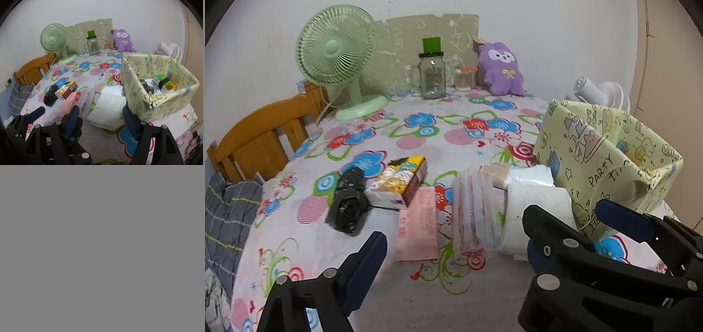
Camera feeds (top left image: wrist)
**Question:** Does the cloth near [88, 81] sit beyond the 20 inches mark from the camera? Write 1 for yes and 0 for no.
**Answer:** 0

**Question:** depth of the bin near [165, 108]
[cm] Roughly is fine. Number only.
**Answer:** 10

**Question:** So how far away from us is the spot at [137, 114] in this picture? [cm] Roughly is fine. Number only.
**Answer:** 11

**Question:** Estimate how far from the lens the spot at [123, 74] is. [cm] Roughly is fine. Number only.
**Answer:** 19

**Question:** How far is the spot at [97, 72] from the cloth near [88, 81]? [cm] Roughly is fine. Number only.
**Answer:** 6

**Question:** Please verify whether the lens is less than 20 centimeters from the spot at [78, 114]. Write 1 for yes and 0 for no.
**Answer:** 1

